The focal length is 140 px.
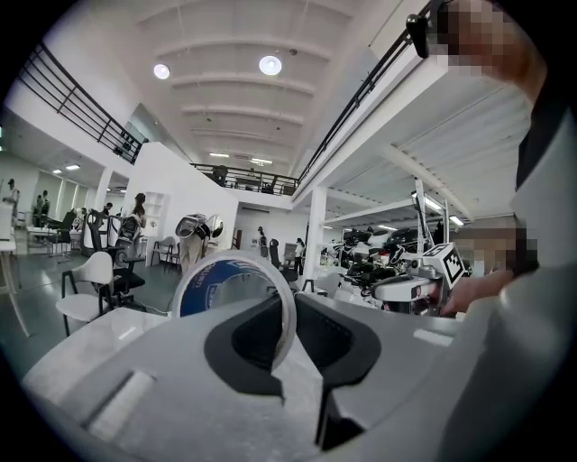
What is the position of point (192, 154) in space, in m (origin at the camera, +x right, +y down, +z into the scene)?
(-5.661, -4.305, 6.492)

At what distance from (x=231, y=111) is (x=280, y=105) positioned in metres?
2.155

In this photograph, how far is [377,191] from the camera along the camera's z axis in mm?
3131

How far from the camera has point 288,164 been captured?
8395mm

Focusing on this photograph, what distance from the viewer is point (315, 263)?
108.36 inches

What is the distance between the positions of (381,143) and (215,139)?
27.522 ft

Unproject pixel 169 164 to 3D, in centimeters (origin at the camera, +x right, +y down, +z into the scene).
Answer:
(-359.3, -191.0, 313.1)

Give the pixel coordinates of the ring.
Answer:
[229,288]

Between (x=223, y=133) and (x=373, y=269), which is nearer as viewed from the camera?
(x=373, y=269)

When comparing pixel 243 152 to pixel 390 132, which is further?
pixel 243 152

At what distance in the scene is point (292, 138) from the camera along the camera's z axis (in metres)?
6.223

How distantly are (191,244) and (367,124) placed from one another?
320.0 centimetres

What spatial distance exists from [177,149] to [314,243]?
26.744 ft

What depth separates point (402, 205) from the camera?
0.942 metres

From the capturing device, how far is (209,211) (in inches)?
132.82

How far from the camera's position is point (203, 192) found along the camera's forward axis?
11.048ft

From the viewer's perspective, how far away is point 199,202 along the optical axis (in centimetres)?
332.1

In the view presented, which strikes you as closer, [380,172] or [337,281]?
[337,281]
